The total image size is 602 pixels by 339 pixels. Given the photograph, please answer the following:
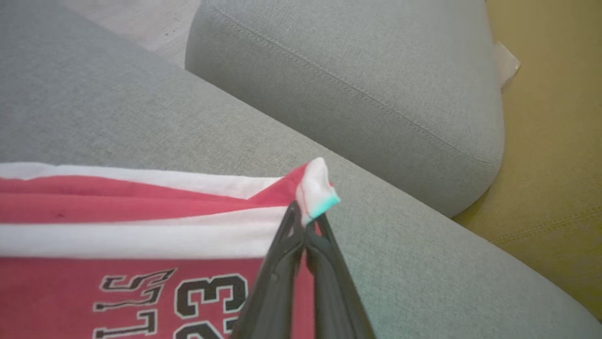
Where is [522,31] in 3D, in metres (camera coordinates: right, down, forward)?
(0.557, -0.394, 0.548)

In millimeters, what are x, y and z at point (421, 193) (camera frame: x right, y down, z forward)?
(197, 8, 379)

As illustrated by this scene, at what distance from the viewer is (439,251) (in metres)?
0.192

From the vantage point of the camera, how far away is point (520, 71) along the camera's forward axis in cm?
48.1

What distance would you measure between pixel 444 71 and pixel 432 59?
29 mm

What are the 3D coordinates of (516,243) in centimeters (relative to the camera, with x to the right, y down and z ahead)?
(32.9, 8.4, 34.4)

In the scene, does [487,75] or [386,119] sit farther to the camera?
[487,75]

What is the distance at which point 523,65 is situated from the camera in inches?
19.07

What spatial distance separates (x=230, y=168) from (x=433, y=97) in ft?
1.069

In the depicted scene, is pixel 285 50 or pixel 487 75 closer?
pixel 285 50

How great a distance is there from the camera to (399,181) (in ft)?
1.233

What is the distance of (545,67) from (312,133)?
0.482m

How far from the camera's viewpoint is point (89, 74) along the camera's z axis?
0.575 feet

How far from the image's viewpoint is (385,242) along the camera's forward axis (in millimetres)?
176

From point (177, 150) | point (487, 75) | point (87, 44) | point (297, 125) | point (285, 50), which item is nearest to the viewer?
point (177, 150)

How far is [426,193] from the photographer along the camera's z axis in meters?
0.379

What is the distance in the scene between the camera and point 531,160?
355 millimetres

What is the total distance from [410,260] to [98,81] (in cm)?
27.8

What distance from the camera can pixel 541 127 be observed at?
366mm

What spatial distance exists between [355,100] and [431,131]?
0.385ft

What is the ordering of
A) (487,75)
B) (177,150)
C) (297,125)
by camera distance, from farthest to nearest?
(487,75)
(297,125)
(177,150)

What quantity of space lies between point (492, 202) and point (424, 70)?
0.815ft

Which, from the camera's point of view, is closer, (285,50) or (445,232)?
(445,232)
